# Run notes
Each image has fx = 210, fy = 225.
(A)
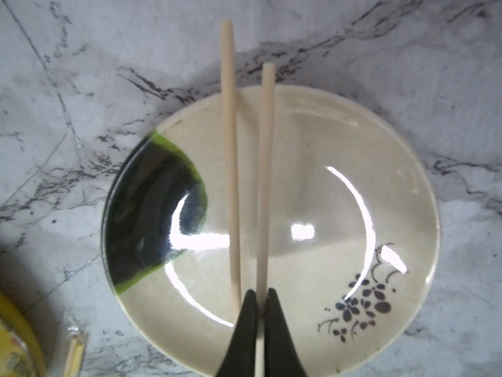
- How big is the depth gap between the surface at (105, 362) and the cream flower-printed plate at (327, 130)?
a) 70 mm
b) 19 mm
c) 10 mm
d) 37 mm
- a)
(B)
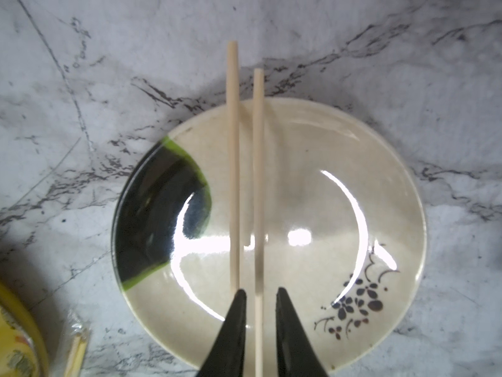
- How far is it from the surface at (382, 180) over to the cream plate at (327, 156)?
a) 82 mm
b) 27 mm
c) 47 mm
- b)
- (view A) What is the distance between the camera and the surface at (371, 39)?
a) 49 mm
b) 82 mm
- b)
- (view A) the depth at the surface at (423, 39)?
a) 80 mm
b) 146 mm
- a)
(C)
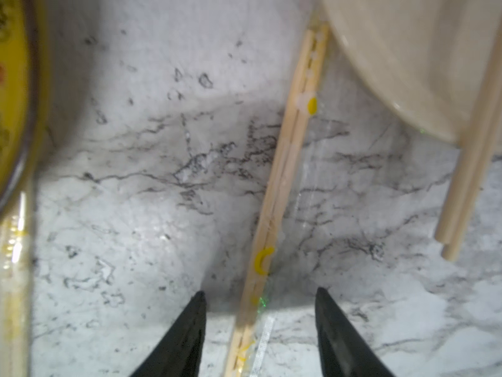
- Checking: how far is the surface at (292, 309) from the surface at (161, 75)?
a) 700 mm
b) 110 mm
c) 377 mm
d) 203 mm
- b)
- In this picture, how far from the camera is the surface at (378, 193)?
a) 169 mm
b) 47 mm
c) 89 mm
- c)
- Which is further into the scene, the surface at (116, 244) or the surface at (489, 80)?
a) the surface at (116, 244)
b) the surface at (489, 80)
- a)
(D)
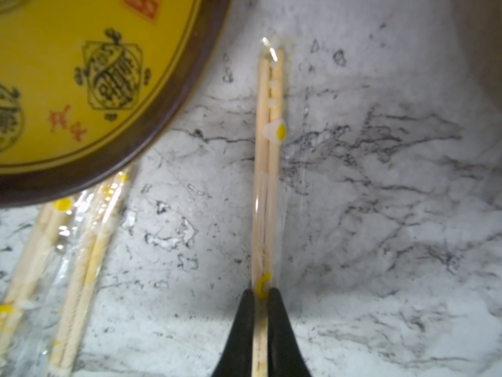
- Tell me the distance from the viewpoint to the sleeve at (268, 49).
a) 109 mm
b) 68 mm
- b)
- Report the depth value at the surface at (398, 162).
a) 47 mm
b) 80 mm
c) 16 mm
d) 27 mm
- b)
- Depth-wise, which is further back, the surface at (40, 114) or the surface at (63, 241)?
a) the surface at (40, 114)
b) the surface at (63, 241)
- b)
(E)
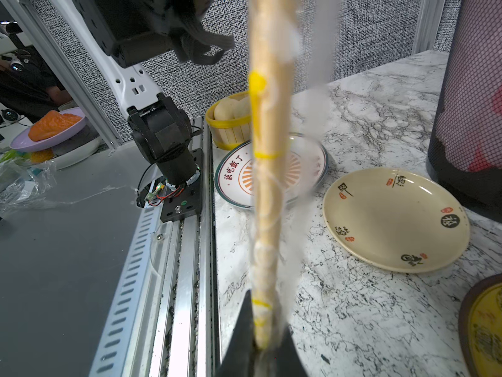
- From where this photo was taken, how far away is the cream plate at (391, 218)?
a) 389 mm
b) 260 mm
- b)
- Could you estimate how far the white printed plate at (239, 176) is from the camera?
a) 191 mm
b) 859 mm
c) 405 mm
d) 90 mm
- c)
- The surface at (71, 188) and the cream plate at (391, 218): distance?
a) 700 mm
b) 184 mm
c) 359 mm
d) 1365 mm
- a)
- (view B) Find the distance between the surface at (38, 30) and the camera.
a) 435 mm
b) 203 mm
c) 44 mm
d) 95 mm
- d)
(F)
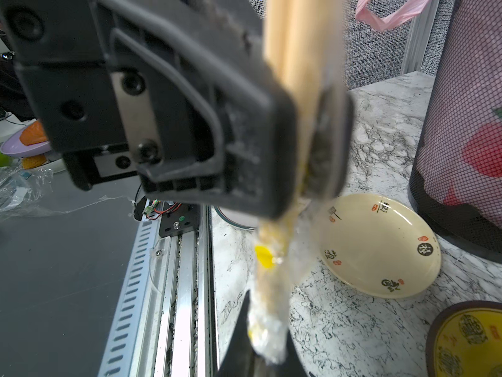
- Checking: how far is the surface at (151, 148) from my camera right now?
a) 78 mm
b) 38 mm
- a)
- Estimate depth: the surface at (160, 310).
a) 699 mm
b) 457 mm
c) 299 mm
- c)
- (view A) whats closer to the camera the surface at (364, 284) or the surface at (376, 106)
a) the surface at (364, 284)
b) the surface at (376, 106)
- b)
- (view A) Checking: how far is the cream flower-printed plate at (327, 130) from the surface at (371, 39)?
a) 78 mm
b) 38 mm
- b)
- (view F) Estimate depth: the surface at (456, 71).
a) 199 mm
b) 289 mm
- a)
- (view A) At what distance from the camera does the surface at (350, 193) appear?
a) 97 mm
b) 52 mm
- a)
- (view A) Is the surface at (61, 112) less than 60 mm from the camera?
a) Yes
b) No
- b)
